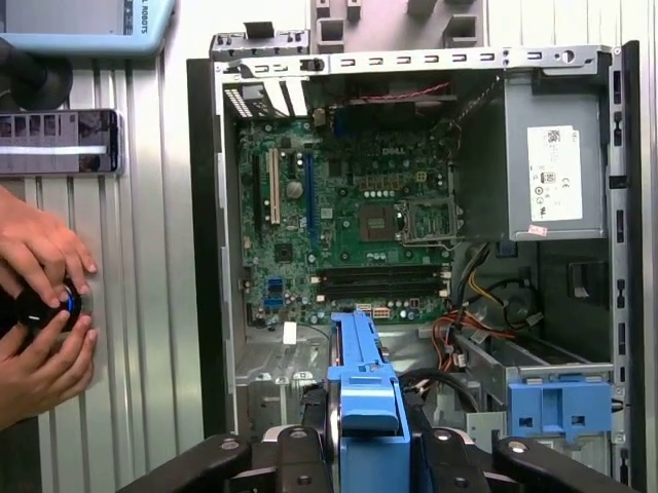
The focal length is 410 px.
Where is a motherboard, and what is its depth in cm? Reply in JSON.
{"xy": [351, 225], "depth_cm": 47.8}
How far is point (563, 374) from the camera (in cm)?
33.5
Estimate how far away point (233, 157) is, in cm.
44.8
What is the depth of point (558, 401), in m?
0.33
